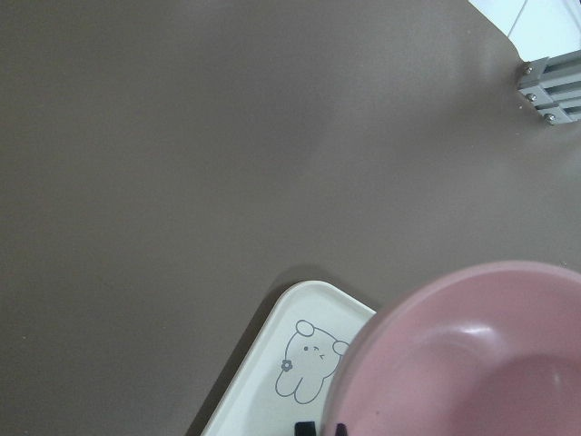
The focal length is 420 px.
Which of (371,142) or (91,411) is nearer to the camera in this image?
(91,411)

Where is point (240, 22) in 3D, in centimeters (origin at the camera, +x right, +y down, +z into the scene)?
(-3.7, -14.6, 31.2)

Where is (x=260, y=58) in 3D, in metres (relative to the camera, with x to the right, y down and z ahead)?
(-0.023, -0.122, 0.319)

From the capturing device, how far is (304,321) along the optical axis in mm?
349

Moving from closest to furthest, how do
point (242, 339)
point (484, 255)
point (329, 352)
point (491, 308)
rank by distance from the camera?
point (491, 308)
point (242, 339)
point (329, 352)
point (484, 255)

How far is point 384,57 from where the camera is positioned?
0.359m

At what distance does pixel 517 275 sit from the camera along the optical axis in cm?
17.9

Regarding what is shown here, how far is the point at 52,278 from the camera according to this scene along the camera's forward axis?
0.280 m

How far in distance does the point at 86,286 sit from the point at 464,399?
0.795 feet

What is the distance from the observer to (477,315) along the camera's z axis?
19.3 centimetres

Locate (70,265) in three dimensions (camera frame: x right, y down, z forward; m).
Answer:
(-0.148, 0.031, 0.283)

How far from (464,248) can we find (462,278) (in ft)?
0.829

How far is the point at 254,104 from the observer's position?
32.1 centimetres

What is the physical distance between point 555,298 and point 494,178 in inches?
10.16

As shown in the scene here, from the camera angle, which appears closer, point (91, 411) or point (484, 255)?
point (91, 411)

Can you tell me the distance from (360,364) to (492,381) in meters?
0.080

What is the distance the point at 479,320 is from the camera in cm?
19.5

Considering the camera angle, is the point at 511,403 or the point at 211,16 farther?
the point at 211,16

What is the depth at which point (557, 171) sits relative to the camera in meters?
0.447

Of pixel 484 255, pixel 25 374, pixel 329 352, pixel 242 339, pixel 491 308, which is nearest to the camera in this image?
pixel 491 308

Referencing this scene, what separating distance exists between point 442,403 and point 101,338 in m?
0.225

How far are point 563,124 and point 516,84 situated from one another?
0.078 m

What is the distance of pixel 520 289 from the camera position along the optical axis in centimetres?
18.3
